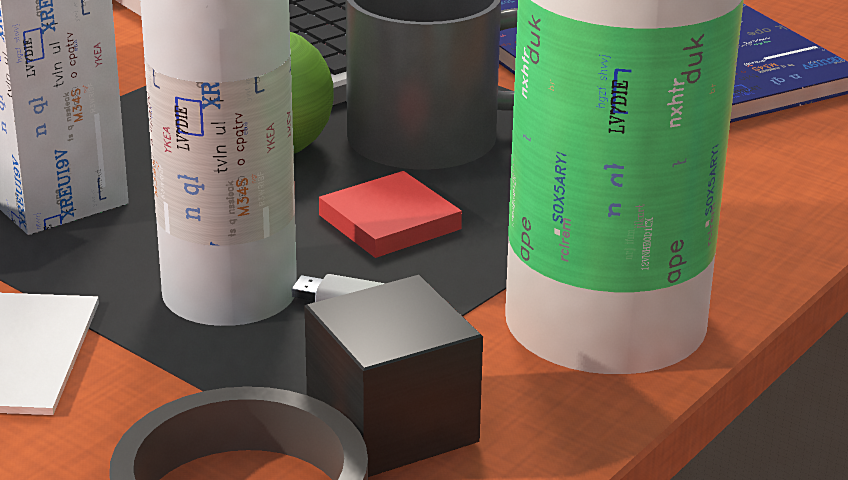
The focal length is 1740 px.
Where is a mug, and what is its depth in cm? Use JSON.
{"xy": [424, 80], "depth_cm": 85.5}
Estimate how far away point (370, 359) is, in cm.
63.8
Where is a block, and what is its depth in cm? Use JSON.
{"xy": [397, 370], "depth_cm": 64.1}
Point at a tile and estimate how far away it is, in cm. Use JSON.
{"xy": [390, 213], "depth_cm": 81.8}
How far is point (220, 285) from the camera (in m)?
0.74
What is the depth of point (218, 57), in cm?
68.8
